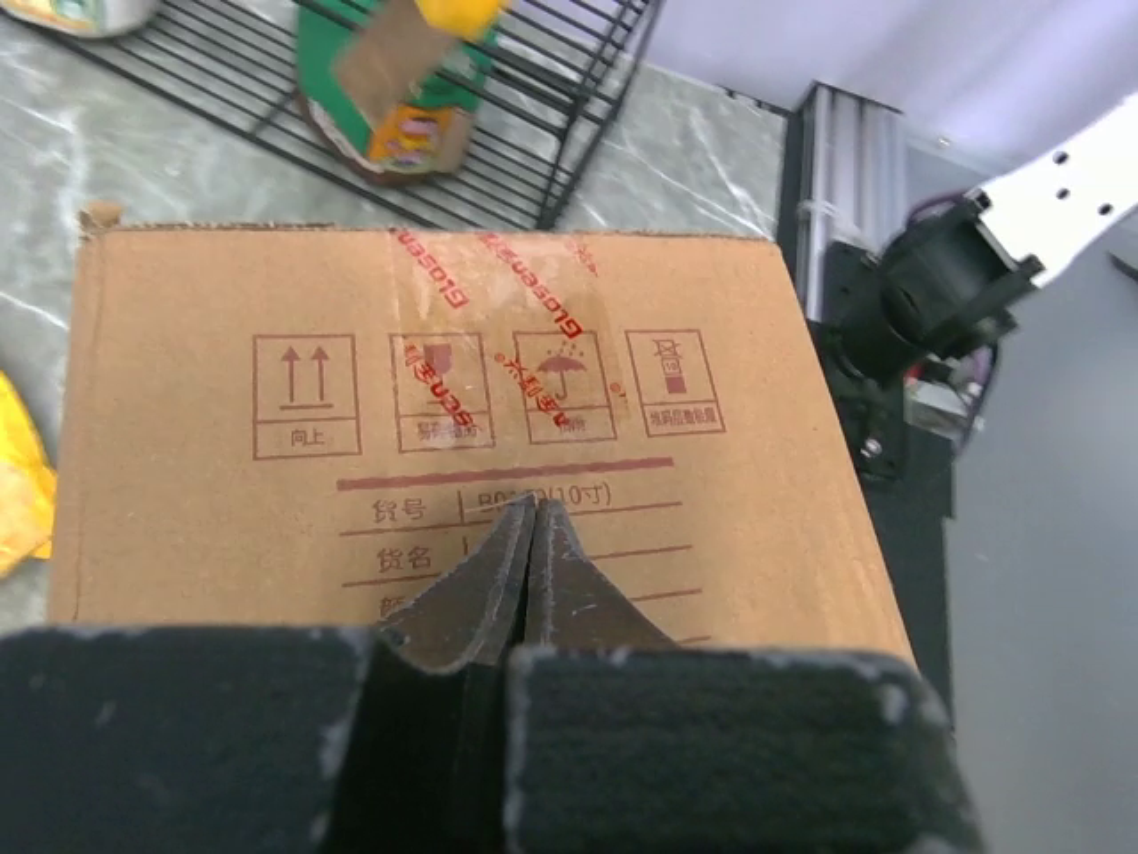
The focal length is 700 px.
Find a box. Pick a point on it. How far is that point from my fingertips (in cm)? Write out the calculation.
Where the fingertips would meet: at (538, 514), depth ~ 14.9 cm
Box: at (310, 410), depth ~ 15.0 cm
Forward = object depth - fingertip depth = 15.0 - 14.9 = 0.1 cm
Right of the fingertips ~ -4.9 cm
Down from the fingertips ~ -2.2 cm
Distance = sqrt(forward**2 + right**2 + down**2) = sqrt(0.1**2 + (-4.9)**2 + (-2.2)**2) = 5.4 cm
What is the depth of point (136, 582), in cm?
12.9
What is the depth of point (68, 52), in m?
0.476
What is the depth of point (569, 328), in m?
0.174
